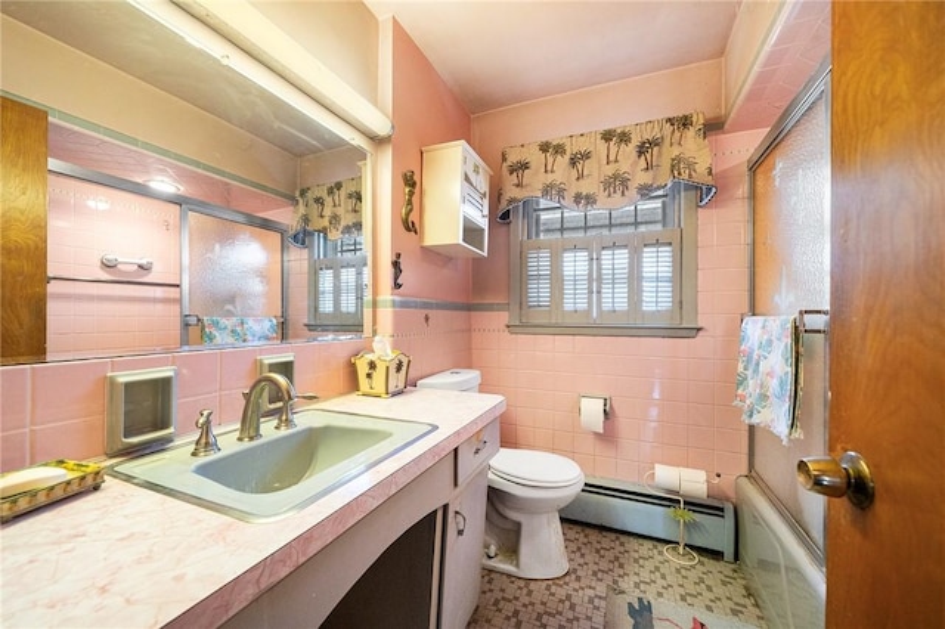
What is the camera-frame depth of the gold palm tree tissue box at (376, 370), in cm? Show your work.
Opposite edges: (350, 362), (410, 362)
Physical size across the view ~ 22.3 cm
Size in pixels = 410 - 350 = 60 px
Focal length ~ 360 px
Distance from the camera = focal length * physical size / size in pixels = 360 * 22.3 / 60 = 133.8 cm
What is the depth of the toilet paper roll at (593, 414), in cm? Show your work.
Opposite edges: (593, 396), (593, 433)
Physical size across the view ~ 19.9 cm
Size in pixels = 433 - 396 = 37 px
Distance from the camera = focal length * physical size / size in pixels = 360 * 19.9 / 37 = 193.6 cm
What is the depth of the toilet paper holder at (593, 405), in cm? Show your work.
Opposite edges: (579, 406), (610, 406)
Physical size across the view ~ 17.4 cm
Size in pixels = 610 - 579 = 31 px
Distance from the camera = focal length * physical size / size in pixels = 360 * 17.4 / 31 = 202.1 cm
